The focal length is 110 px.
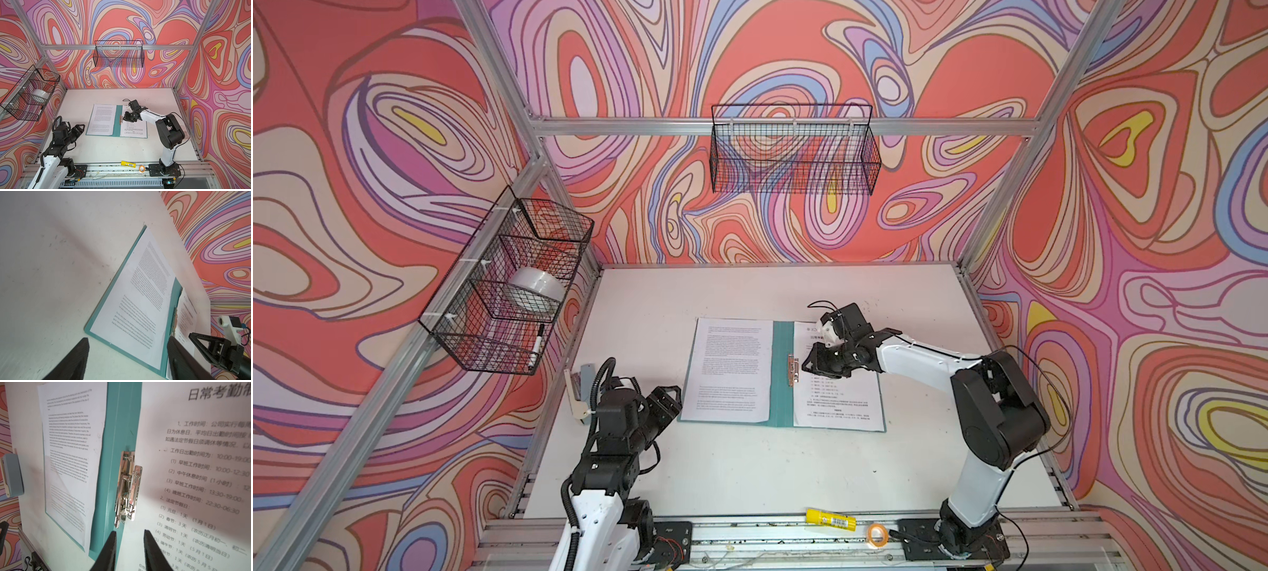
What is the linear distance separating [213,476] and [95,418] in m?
0.166

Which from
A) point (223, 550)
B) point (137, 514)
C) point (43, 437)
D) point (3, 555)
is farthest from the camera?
point (3, 555)

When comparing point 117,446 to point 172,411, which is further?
point 117,446

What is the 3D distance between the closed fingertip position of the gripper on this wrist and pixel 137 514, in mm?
48

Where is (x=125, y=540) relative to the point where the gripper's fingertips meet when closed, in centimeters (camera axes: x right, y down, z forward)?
(-0.1, 3.7, 6.2)

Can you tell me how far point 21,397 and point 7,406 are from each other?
0.749 feet

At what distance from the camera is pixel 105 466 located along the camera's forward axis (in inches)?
6.46

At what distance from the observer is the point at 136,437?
0.131 m

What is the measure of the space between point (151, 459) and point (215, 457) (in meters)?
0.059

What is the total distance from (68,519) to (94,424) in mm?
205

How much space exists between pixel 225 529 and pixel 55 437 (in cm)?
31.1

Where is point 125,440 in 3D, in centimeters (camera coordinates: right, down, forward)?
(0.0, -4.5, 14.0)

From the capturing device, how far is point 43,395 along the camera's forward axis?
0.249 metres

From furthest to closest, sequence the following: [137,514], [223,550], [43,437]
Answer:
1. [43,437]
2. [137,514]
3. [223,550]

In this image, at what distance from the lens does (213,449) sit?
0.296 ft

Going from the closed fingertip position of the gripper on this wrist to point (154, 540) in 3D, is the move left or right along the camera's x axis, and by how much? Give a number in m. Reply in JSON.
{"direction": "right", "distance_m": 0.020}

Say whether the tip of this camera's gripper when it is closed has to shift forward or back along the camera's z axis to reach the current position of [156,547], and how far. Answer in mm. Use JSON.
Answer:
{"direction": "back", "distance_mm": 23}

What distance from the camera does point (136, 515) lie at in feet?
0.465

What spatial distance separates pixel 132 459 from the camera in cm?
13.5

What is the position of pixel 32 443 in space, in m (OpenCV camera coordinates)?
(-0.271, -0.091, 0.319)

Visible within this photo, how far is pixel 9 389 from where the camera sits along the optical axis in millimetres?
383

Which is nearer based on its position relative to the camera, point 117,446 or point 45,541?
point 117,446

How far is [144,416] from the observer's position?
121 mm

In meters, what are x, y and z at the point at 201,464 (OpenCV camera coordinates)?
(0.071, -0.010, 0.096)

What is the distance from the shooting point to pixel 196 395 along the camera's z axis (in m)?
0.093

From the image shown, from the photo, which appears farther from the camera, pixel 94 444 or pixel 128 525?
pixel 94 444

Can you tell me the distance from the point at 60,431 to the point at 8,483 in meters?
0.357
